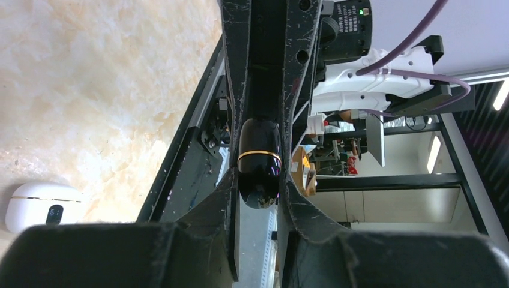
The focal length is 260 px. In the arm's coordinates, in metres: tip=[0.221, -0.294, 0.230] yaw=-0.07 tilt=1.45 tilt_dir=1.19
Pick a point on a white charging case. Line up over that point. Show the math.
White charging case: at (47, 202)
Going straight down, the gripper lands at: (45, 196)
Error right in the image ≈ 0.002 m
Error up in the image ≈ -0.004 m
Image right, in the arm's axes = (cos(yaw), sin(yaw)) = (cos(-0.07), sin(-0.07)) = (0.998, -0.070)
Image up, in the arm's axes = (-sin(yaw), cos(yaw)) = (0.070, 0.998)
Move = error right × image right + error up × image up = 0.002 × (0.998, -0.070) + (-0.004) × (0.070, 0.998) = (0.002, -0.004) m
New position = tip + move = (0.221, -0.294) + (0.002, -0.004) = (0.223, -0.298) m
Length of the move = √(0.002² + (-0.004)²) = 0.004 m
Lined up already (within 0.02 m)? 0.004 < 0.02, so yes
